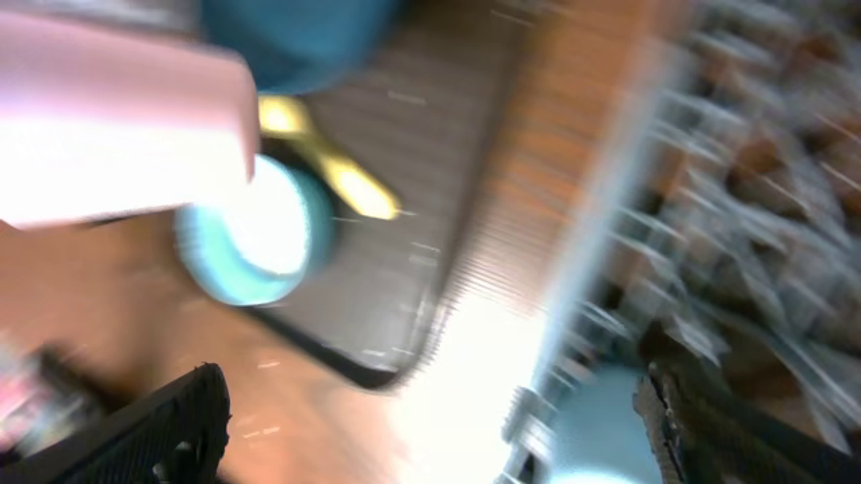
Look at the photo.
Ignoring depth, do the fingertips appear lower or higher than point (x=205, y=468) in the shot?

higher

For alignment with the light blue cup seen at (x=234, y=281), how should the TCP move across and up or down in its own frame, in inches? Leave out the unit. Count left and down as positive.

[6.5, 4.6]

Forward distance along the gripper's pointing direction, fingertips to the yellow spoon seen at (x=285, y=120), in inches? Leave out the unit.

11.9

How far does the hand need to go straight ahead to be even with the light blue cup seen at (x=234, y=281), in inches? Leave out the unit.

9.9

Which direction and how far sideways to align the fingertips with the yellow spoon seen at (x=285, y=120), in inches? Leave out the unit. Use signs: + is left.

4.7

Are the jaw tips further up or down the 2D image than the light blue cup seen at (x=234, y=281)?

down

